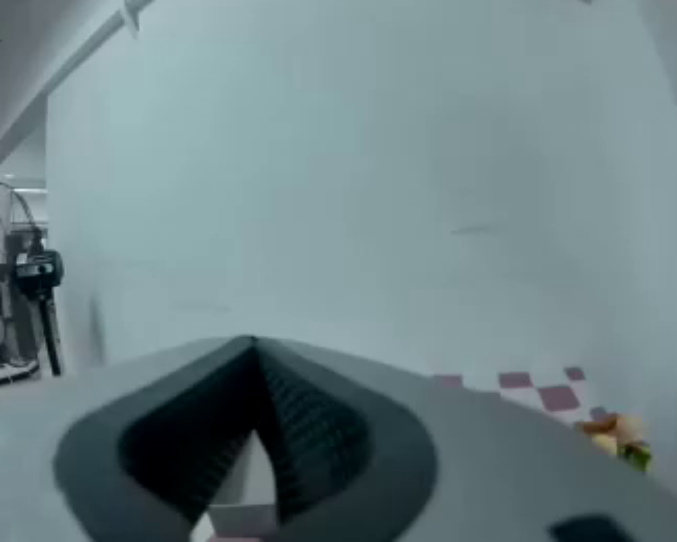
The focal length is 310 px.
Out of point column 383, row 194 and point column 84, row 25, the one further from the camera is point column 84, row 25.
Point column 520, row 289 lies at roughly 62cm from the camera.
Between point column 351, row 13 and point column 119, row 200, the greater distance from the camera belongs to point column 119, row 200.
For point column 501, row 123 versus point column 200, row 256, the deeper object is point column 200, row 256.
